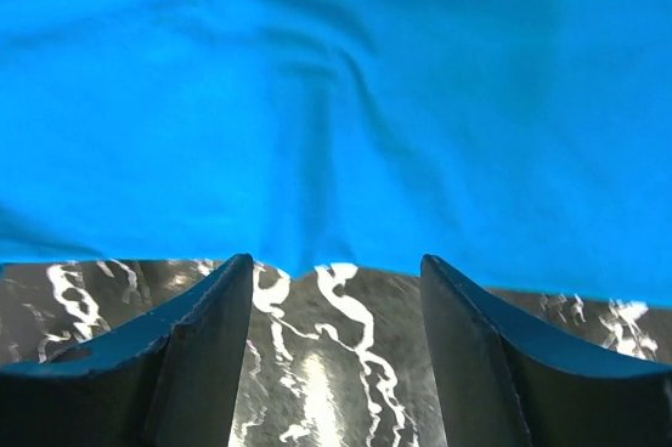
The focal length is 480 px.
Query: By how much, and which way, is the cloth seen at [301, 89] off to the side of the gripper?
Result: About 15 mm left, I think.
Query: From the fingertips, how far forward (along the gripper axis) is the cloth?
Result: Approx. 91 mm.
